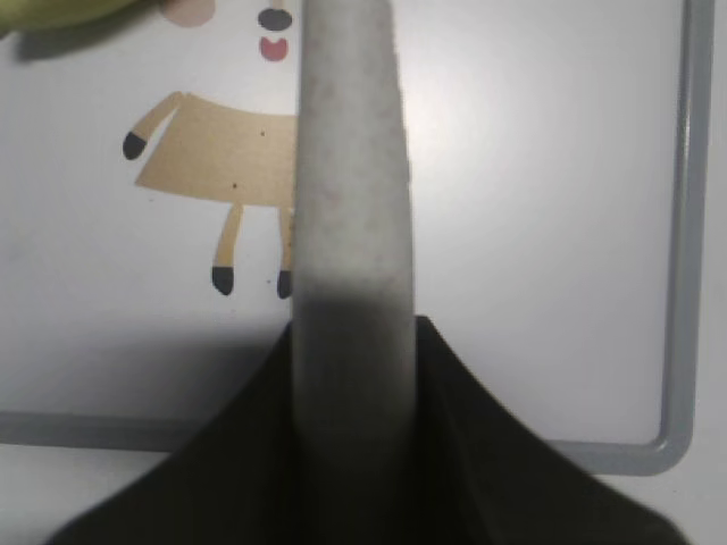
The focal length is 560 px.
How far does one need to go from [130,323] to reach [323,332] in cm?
7.4

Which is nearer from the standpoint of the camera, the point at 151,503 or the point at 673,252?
the point at 151,503

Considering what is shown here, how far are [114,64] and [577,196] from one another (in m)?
0.119

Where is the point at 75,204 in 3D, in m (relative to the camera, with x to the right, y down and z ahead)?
(-0.072, -0.011, 0.139)

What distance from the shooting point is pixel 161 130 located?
5.46 inches

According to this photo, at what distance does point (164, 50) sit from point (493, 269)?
3.86 inches

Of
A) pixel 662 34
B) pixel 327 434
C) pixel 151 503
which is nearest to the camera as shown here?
pixel 151 503

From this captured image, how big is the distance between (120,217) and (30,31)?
0.160 ft

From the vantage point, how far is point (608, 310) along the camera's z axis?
139 mm

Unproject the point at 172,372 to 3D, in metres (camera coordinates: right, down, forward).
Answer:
(-0.048, 0.030, 0.139)

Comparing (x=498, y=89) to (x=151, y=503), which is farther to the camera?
(x=498, y=89)

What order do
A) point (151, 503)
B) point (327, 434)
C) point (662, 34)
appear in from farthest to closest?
point (662, 34)
point (327, 434)
point (151, 503)

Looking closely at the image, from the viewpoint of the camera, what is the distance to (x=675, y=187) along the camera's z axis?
0.139 m

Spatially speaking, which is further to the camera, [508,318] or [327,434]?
[508,318]

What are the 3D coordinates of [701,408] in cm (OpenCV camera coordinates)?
(8.4, 3.9, 14.1)

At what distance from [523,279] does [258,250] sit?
0.066 metres

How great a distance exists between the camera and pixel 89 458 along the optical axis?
0.477 feet

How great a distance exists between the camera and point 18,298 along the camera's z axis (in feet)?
0.457

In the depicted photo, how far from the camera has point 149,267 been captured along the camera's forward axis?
0.456 ft

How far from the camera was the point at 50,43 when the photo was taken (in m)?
0.139

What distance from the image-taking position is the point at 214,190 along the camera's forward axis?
13.9cm

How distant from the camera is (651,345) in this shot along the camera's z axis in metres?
0.139

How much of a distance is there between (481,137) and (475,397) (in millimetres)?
75
